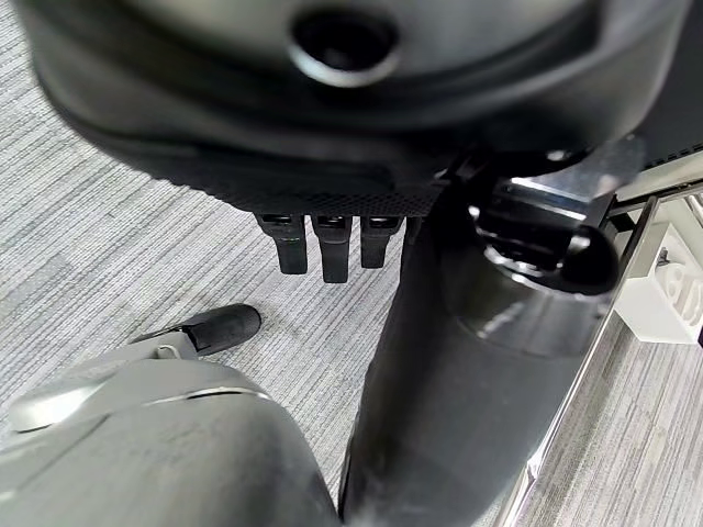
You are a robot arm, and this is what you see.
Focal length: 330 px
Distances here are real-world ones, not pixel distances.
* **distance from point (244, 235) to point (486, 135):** 0.618m
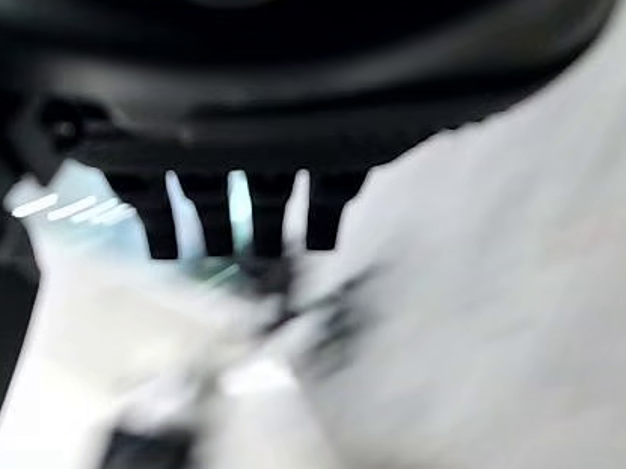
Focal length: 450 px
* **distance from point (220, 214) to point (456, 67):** 0.074m
